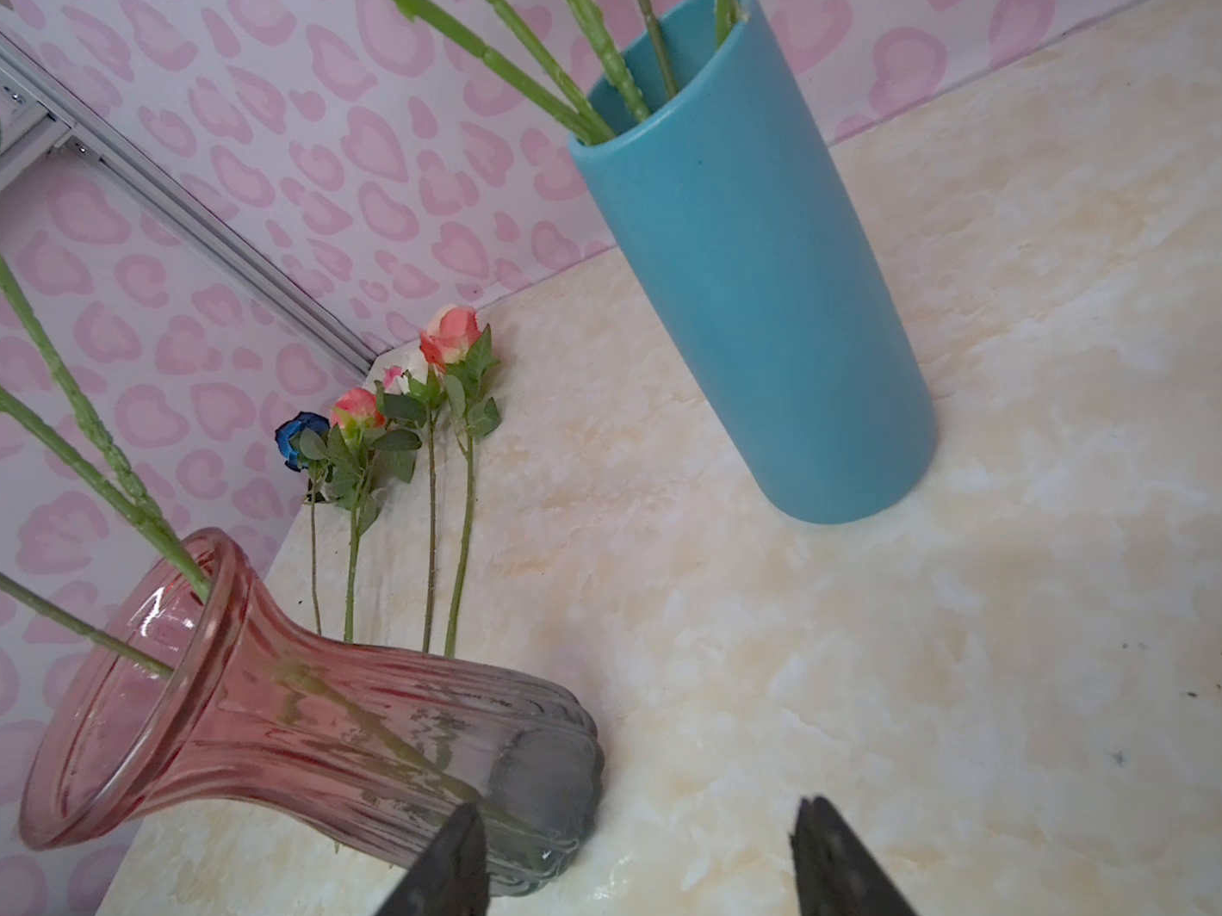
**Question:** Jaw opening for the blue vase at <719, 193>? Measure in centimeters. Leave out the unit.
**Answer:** 8.1

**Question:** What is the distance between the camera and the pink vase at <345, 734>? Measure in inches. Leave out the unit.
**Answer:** 8.8

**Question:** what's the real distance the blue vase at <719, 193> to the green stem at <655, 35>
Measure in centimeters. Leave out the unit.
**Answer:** 6.9

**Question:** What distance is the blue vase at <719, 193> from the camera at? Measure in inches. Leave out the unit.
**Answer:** 7.2

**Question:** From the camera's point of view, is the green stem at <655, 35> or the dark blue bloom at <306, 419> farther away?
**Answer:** dark blue bloom

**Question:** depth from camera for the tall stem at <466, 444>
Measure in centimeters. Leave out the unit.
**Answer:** 58.4

